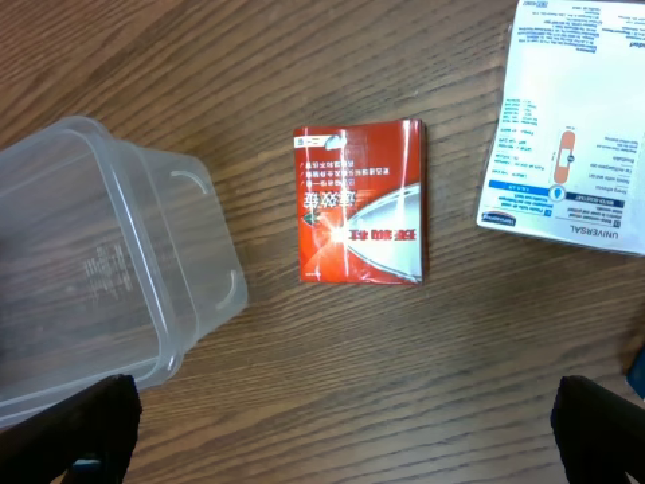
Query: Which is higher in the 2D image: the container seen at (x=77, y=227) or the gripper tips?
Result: the container seen at (x=77, y=227)
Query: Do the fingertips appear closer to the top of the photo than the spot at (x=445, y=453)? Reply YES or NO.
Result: YES
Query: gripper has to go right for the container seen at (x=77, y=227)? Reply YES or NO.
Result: NO
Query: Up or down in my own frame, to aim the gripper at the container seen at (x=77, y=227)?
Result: down
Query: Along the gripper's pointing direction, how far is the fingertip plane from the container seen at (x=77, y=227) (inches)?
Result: 9 in
